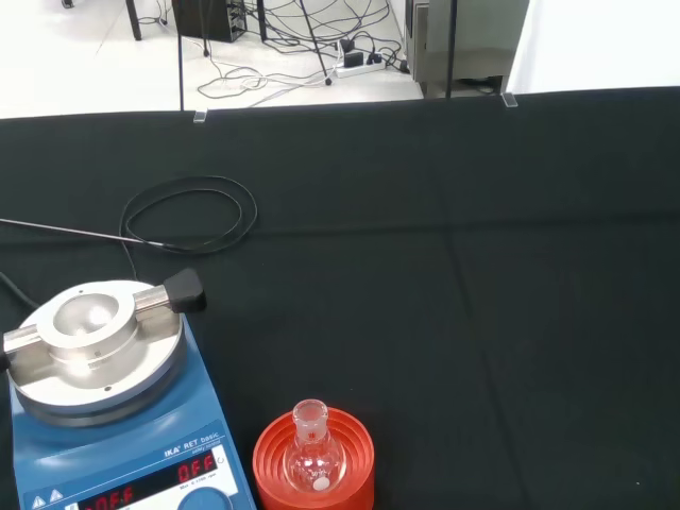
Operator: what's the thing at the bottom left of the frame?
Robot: A blue IKA hotplate stirrer
Operator: Which is closer to where the photo was taken from, the spot at pixel (45, 279) or the point @ (310, 460)?
Robot: the point @ (310, 460)
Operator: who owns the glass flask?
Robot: Can't tell from the photo
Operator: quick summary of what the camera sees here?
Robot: A black-covered table with a blue IKA hotplate holding a metal heating block, a thin coiled cable, and a small glass flask in a red holder, with loose cables on the floor behind.
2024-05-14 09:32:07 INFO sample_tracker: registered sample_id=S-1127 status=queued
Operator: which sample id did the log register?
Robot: The log registered sample ID S-1127.
